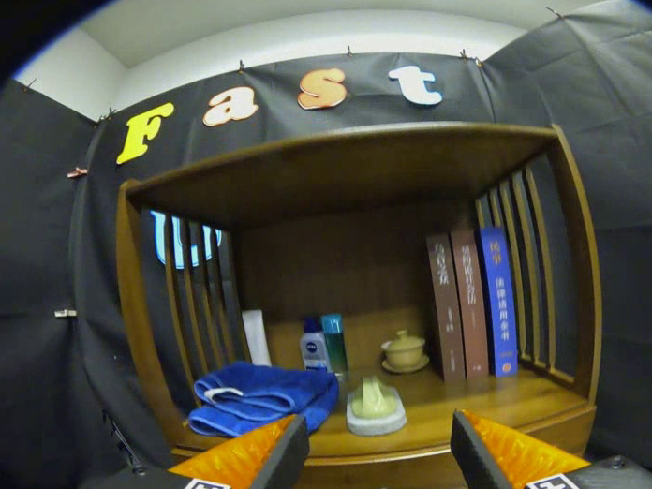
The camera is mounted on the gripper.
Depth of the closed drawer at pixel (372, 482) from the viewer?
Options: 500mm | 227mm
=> 227mm
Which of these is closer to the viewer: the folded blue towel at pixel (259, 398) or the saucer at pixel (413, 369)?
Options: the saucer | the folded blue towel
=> the folded blue towel
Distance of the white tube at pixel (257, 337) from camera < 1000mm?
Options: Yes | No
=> Yes
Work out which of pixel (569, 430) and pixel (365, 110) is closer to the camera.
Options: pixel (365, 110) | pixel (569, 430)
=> pixel (569, 430)
